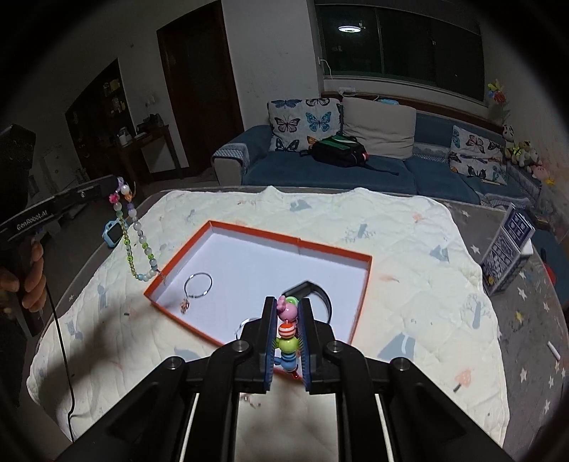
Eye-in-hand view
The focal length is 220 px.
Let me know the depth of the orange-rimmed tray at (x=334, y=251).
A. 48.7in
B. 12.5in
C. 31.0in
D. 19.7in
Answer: B.
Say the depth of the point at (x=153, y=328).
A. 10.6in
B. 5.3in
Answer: A.
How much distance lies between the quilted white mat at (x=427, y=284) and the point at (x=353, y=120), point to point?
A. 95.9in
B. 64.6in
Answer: B.
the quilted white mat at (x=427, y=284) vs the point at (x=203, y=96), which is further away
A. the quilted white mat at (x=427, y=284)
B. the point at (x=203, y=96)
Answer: B.
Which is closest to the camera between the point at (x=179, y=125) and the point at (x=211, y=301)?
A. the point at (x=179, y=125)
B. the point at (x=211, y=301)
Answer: B.
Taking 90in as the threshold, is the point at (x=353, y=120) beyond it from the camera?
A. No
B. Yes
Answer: A.
